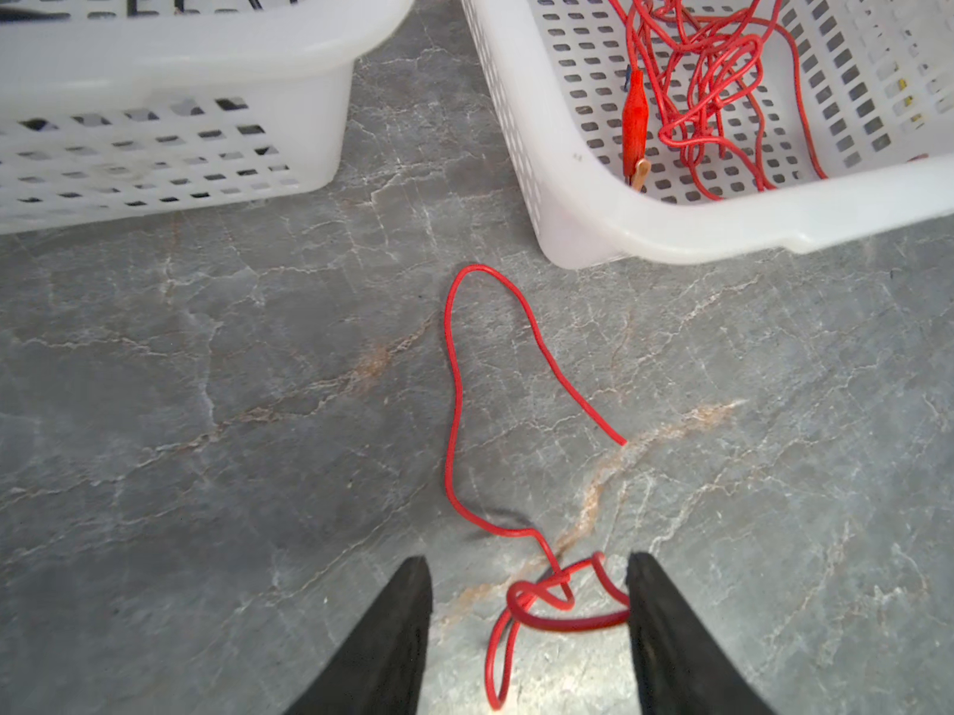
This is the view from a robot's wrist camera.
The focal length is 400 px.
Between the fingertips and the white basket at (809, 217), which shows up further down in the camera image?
The fingertips are further down in the camera image.

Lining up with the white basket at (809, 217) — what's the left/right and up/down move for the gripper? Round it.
The offset is 8 centimeters to the right and 7 centimeters up.

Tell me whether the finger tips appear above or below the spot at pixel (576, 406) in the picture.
In the picture, the finger tips are below the spot at pixel (576, 406).

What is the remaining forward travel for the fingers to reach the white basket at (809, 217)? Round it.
Roughly 5 centimeters.

